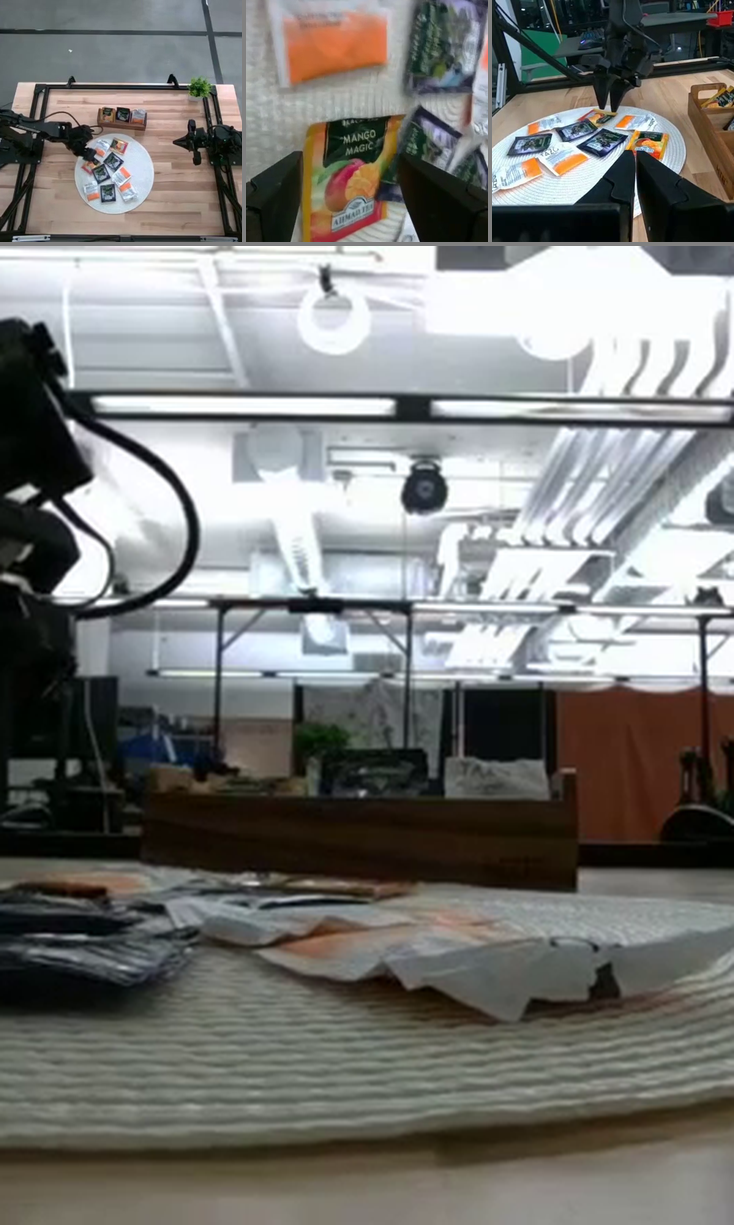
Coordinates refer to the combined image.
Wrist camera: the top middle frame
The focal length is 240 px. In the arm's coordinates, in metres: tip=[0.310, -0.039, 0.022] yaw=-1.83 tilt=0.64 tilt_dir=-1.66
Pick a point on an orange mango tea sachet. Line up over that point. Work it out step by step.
Orange mango tea sachet: pixel (347, 181)
Going straight down, the gripper lands at: (331, 152)
Offset right in the image ≈ 0.011 m
Offset up in the image ≈ -0.021 m
Image right, in the arm's axes = (cos(yaw), sin(yaw)) = (cos(-1.83), sin(-1.83)) = (-0.256, -0.967)
Image up, in the arm's axes = (-sin(yaw), cos(yaw)) = (0.967, -0.256)
Move = offset right × image right + offset up × image up = 0.011 × (-0.256, -0.967) + (-0.021) × (0.967, -0.256) = (-0.023, -0.005) m
Target = tip + move = (0.310, -0.039) + (-0.023, -0.005) = (0.287, -0.044) m
Distance to move = √((-0.023)² + (-0.005)²) = 0.024 m
Lined up before the move (within 0.02 m)? 0.024 ≥ 0.02, so no
